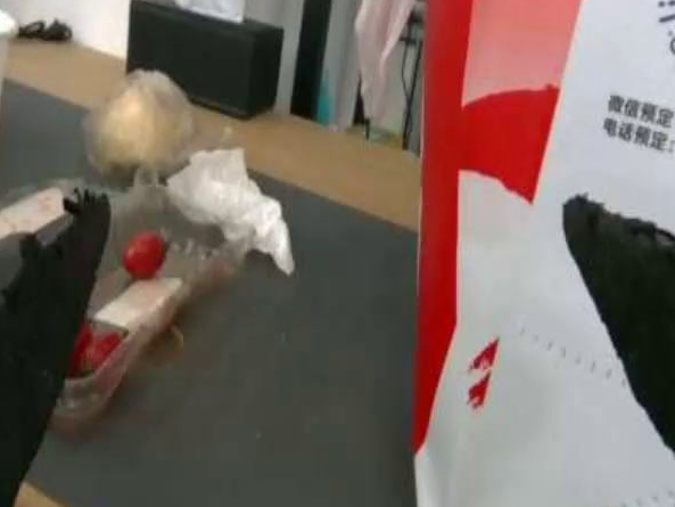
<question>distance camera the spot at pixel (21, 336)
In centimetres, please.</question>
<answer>about 8.3 centimetres</answer>
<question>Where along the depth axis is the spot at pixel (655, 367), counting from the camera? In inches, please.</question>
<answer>about 4.0 inches</answer>
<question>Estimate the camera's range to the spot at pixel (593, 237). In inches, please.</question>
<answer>about 4.5 inches</answer>
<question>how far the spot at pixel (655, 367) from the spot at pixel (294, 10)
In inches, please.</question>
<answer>about 40.7 inches</answer>
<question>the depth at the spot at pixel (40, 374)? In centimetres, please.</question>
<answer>about 8.8 centimetres</answer>
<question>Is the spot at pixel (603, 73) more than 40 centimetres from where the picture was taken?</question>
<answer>no</answer>
